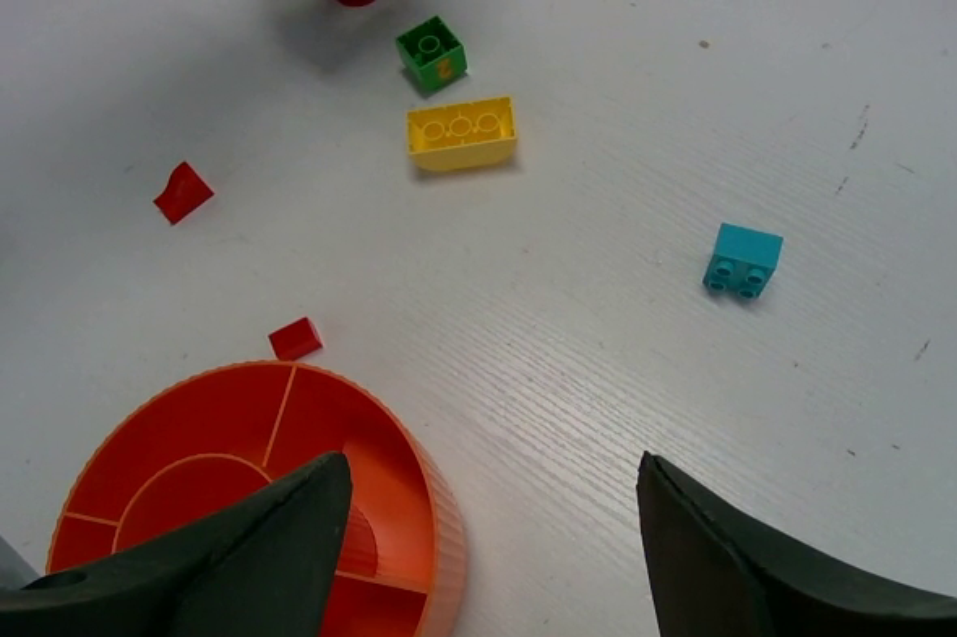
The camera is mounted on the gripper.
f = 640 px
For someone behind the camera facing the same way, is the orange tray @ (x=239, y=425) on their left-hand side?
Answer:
Yes.
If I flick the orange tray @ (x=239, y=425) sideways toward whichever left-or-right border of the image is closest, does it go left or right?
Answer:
Left.
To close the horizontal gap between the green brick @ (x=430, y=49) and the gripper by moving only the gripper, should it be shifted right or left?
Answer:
Left.
